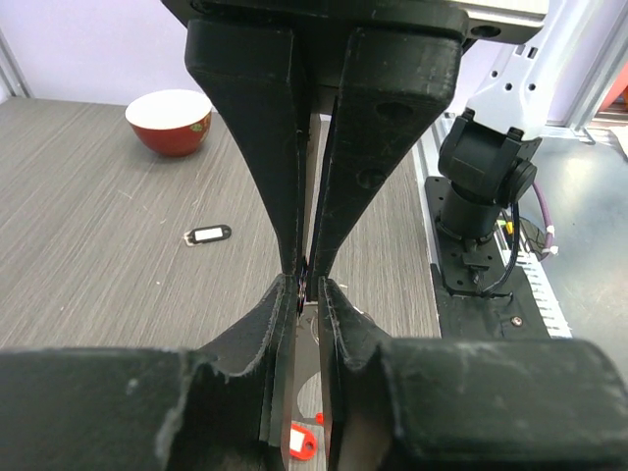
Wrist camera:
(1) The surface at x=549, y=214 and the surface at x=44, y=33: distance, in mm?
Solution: 841 mm
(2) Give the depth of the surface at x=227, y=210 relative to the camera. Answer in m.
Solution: 0.484 m
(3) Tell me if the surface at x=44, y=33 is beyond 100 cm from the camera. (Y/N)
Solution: N
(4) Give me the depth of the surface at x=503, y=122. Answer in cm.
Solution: 34.6 cm
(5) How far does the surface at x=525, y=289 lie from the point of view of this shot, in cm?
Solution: 40.9 cm
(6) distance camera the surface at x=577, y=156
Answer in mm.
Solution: 607 mm
